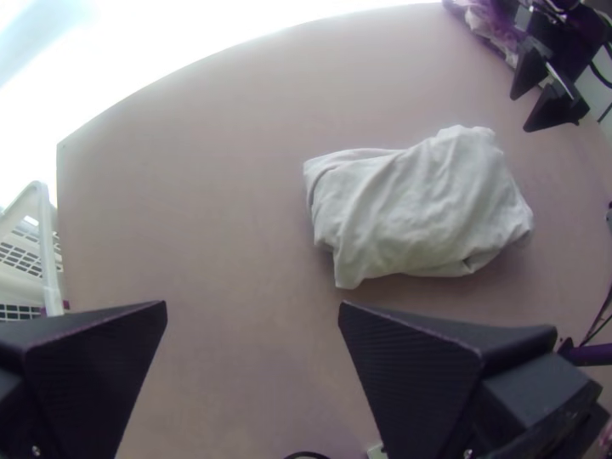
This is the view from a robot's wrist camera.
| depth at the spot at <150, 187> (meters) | 0.364 |
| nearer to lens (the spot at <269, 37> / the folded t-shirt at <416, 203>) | folded t-shirt at <416, 203> |
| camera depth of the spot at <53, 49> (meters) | 0.333 |
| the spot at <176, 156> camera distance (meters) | 0.380 |
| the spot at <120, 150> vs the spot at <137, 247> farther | spot at <120, 150> |
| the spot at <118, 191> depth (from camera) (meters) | 0.363 |
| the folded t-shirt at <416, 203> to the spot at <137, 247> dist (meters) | 0.341 |
